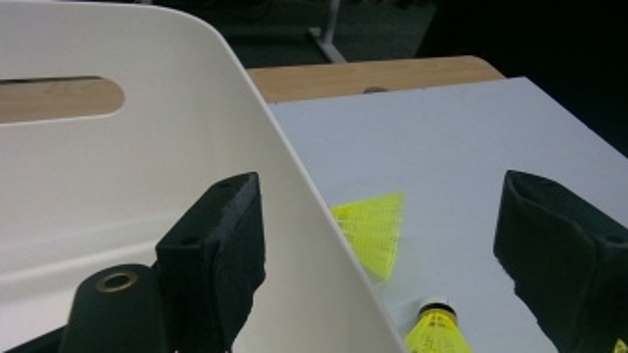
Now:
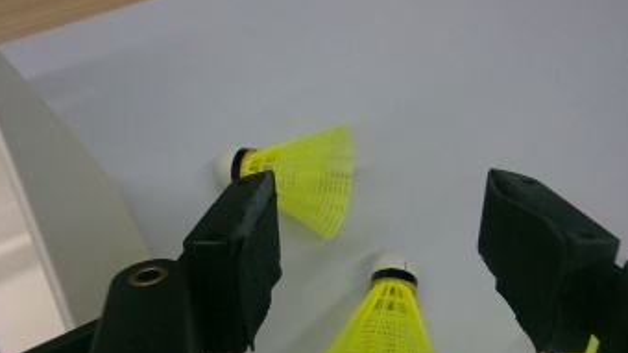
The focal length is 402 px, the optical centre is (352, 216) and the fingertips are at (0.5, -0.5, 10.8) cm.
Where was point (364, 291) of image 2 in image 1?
[413, 322]
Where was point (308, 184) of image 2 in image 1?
[370, 237]
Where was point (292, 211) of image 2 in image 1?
[357, 257]
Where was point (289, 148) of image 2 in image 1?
[356, 208]
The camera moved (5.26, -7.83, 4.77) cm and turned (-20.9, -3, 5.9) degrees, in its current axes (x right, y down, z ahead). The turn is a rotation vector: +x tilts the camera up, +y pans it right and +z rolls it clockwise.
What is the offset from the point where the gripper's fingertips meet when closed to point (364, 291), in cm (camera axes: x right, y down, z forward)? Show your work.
Match in image 1: (413, 322)
Lens distortion: small
Without the rotation = (413, 322) rotated by (20.9, 3, -5.9) degrees = (436, 166)
Shift in y = 166 - 291 = -125 px
Pixels from centre = 166 - 216 = -50 px
Depth = (focal length * move down - pixels from centre * move ahead) / shift = (402 * (-7.83) - (-50) * 4.77) / (-125) = (-3147.66 - (-238.5)) / (-125) = -2909.16 / (-125) = 23.3 cm
Right of the camera = (x - centre x) * depth / focal length = (364 - 352) * 23.3 / 402 = 0.7 cm
Down from the camera = (y - centre y) * depth / focal length = (291 - 216) * 23.3 / 402 = 4.3 cm
Offset = (right, down, depth) - fingertips = (0.7, 4.3, 23.3) - (0.5, -0.5, 10.8) = (0.2, 4.8, 12.5) cm
Between the fingers? no
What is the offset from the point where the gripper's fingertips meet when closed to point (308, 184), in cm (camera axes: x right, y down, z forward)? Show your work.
Match in image 1: (370, 237)
Lens distortion: small
Without the rotation = (370, 237) rotated by (20.9, 3, -5.9) degrees = (387, 83)
Shift in y = 83 - 184 = -101 px
Pixels from centre = 83 - 216 = -133 px
Depth = (focal length * move down - pixels from centre * move ahead) / shift = (402 * (-7.83) - (-133) * 4.77) / (-101) = (-3147.66 - (-634.41)) / (-101) = -2513.25 / (-101) = 24.9 cm
Right of the camera = (x - centre x) * depth / focal length = (308 - 352) * 24.9 / 402 = -2.7 cm
Down from the camera = (y - centre y) * depth / focal length = (184 - 216) * 24.9 / 402 = -2.0 cm
Offset = (right, down, depth) - fingertips = (-2.7, -2.0, 24.9) - (0.5, -0.5, 10.8) = (-3.2, -1.5, 14.1) cm
Between the fingers? no
